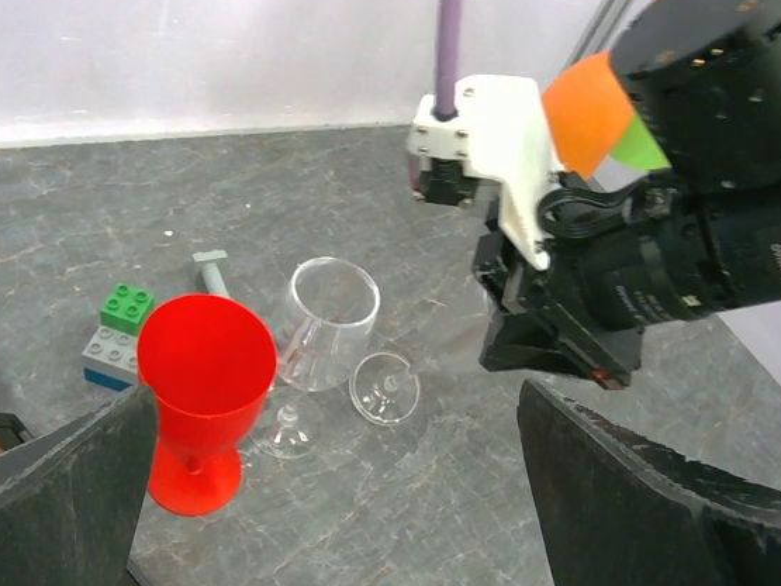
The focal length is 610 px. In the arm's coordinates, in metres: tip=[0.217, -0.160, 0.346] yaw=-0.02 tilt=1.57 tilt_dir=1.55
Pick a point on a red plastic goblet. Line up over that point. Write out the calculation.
Red plastic goblet: at (206, 343)
Spot straight below the gripper: below the picture
Error right in the picture ≈ -0.041 m
Error up in the picture ≈ 0.161 m
Picture right, in the arm's axes = (cos(yaw), sin(yaw)) = (cos(-0.02), sin(-0.02)) = (1.000, -0.020)
Picture up, in the arm's axes = (-sin(yaw), cos(yaw)) = (0.020, 1.000)
Move = error right · picture right + error up · picture up = -0.041 · (1.000, -0.020) + 0.161 · (0.020, 1.000) = (-0.038, 0.162) m
Goal = tip + move = (0.217, -0.160) + (-0.038, 0.162) = (0.179, 0.002) m
Distance to move = √((-0.038)² + 0.162²) = 0.166 m
Lined up to begin with (within 0.02 m)? 0.166 ≥ 0.02, so no
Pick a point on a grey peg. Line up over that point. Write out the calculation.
Grey peg: at (210, 261)
Spot straight below the gripper: below the picture
Error right in the picture ≈ -0.054 m
Error up in the picture ≈ 0.329 m
Picture right, in the arm's axes = (cos(yaw), sin(yaw)) = (cos(-0.02), sin(-0.02)) = (1.000, -0.020)
Picture up, in the arm's axes = (-sin(yaw), cos(yaw)) = (0.020, 1.000)
Move = error right · picture right + error up · picture up = -0.054 · (1.000, -0.020) + 0.329 · (0.020, 1.000) = (-0.047, 0.330) m
Goal = tip + move = (0.217, -0.160) + (-0.047, 0.330) = (0.170, 0.170) m
Distance to move = √((-0.047)² + 0.330²) = 0.333 m
Lined up to begin with (within 0.02 m)? 0.333 ≥ 0.02, so no
